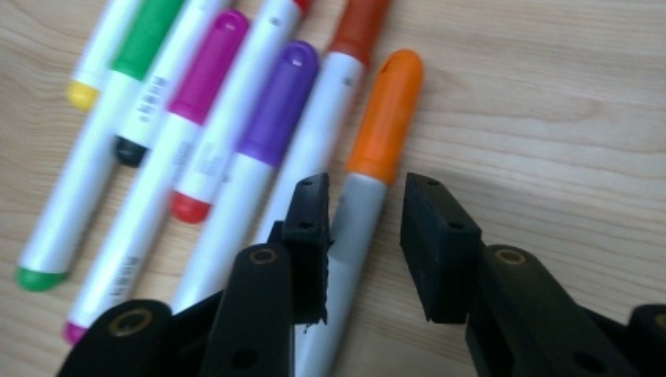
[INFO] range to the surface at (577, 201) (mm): 112
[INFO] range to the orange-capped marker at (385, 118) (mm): 112
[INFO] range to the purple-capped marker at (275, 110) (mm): 119
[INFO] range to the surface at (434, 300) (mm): 77
